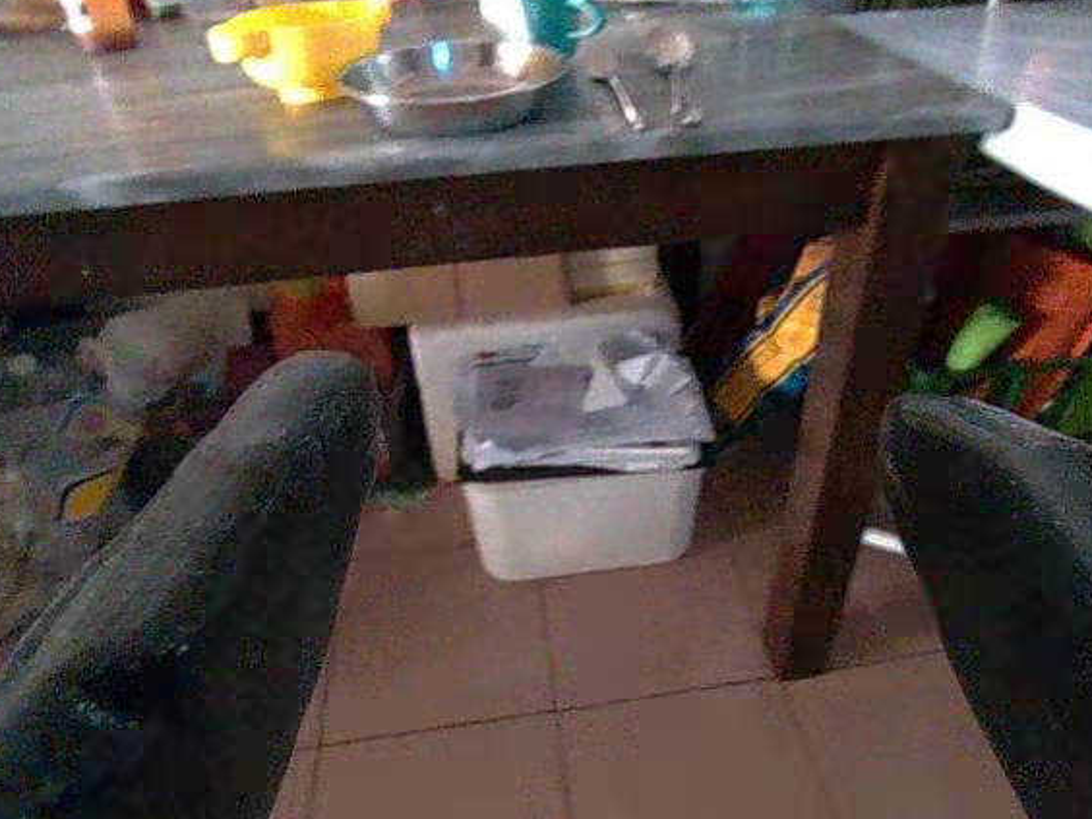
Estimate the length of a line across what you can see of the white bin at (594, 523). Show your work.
Real size ≈ 29.1 cm
Edge pixels: (475, 531), (694, 518)
Size in the image = √((694 − 475)² + (531 − 518)²) = 219 px
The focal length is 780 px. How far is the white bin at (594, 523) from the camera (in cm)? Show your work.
Depth = focal length × real size ÷ size in the image = 780 × 29.1 ÷ 219 = 103.6 cm
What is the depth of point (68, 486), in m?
1.015
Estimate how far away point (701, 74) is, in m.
0.597
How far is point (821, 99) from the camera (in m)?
0.542
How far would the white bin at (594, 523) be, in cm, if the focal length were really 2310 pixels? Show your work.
Depth = focal length × real size ÷ size in the image = 2310 × 29.1 ÷ 219 = 306.9 cm
